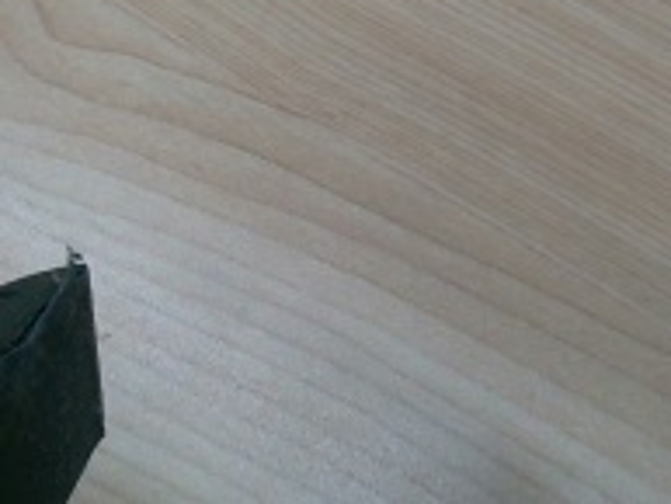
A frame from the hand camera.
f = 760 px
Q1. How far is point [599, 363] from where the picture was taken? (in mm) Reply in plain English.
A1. As far as I can tell, point [599, 363] is 148 millimeters from the camera.

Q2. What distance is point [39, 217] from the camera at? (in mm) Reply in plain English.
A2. The estimated depth of point [39, 217] from the camera is 152 millimeters.

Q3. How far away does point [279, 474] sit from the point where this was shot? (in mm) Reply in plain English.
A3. Measured from the camera, point [279, 474] is 133 millimeters away.

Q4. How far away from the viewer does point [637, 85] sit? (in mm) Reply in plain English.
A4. In camera coordinates, point [637, 85] has a depth of 180 millimeters.

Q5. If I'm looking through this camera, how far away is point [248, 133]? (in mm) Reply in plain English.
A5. In this image, the depth of point [248, 133] is roughly 164 millimeters.

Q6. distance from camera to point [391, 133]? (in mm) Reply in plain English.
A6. Measured from the camera, point [391, 133] is 168 millimeters away.

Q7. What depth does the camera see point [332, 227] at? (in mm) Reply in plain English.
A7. The range from the camera to point [332, 227] is 156 millimeters.

